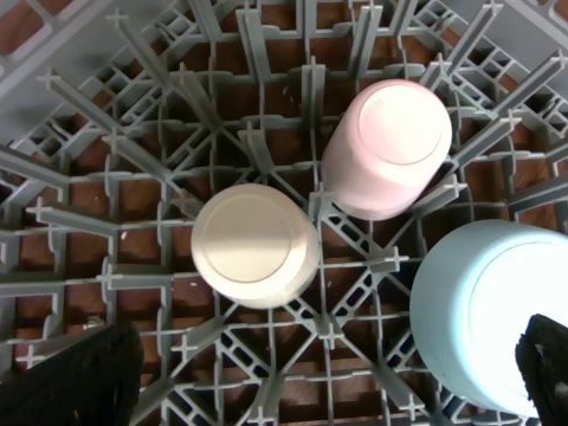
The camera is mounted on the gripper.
Input: If this image were mirrored top-to-bottom, would the white cup seen at <255, 244> then be to the right or left of the pale pink cup seen at <389, 146>?
A. right
B. left
Output: B
Input: If you slide a sheet of paper down over the printed photo from its top edge, which of the pale pink cup seen at <389, 146> or the white cup seen at <255, 244> gets hidden first?
A. the pale pink cup
B. the white cup
Output: A
Input: Suppose the pale pink cup seen at <389, 146> is dragged straight away from the white cup seen at <255, 244>. Which way does it move in the camera's view, left or right?
A. right
B. left
Output: A
